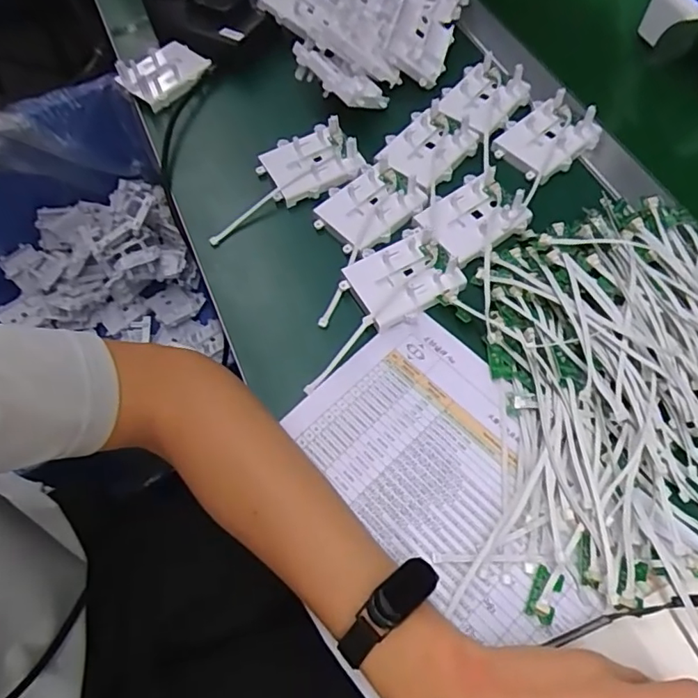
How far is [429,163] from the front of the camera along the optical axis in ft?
1.54

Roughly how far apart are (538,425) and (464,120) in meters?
0.28

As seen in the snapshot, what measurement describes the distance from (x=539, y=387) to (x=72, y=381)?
29.5 cm

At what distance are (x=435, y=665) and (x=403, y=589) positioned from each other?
0.04 metres

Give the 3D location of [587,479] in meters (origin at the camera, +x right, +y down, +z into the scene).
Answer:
(0.155, 0.085, 0.350)

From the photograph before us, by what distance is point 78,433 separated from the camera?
0.30 m

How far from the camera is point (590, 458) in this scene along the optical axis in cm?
35.3

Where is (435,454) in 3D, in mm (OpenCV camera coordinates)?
(60, 72, 370)

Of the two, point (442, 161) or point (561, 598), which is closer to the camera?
point (561, 598)

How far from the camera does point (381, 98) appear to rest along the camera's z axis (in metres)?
0.50

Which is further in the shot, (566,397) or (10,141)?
(10,141)

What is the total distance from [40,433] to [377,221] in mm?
288

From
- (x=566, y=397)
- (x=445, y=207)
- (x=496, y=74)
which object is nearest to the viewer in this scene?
(x=566, y=397)

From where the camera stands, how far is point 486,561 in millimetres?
336

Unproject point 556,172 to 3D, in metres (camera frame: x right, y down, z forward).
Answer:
(0.181, -0.154, 0.468)

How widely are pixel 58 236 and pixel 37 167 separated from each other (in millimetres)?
122

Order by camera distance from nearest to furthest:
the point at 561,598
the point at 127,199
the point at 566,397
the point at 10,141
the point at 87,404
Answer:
the point at 87,404 → the point at 561,598 → the point at 566,397 → the point at 10,141 → the point at 127,199

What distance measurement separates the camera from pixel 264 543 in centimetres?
31.0

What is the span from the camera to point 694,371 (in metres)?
0.37

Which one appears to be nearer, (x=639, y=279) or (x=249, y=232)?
(x=639, y=279)

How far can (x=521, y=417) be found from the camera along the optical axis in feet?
1.23

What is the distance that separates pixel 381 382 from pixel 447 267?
0.340 ft

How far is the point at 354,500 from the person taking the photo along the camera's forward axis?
1.179ft
